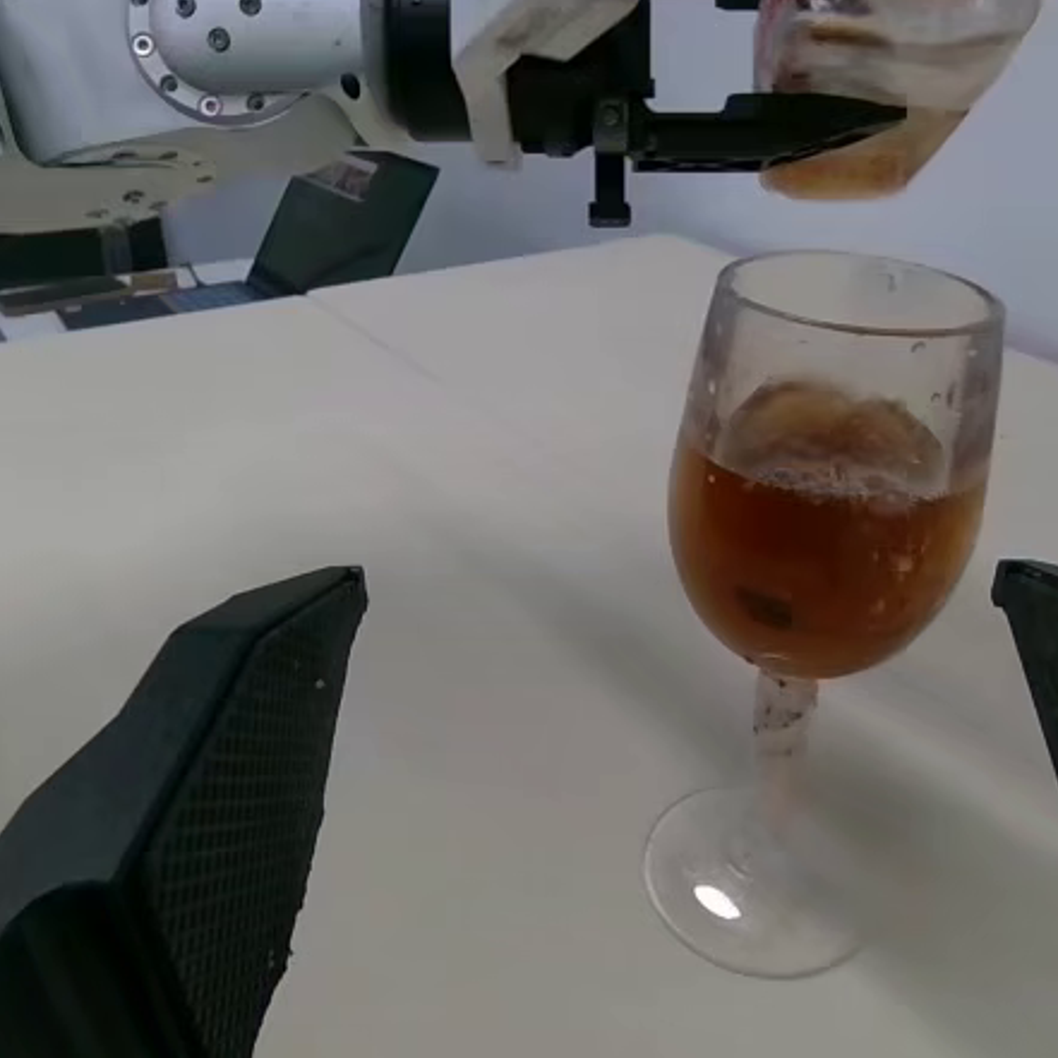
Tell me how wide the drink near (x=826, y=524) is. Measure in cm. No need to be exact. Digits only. 7
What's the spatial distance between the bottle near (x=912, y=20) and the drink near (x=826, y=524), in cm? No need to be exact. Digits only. 12
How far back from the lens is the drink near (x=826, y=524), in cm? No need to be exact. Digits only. 20
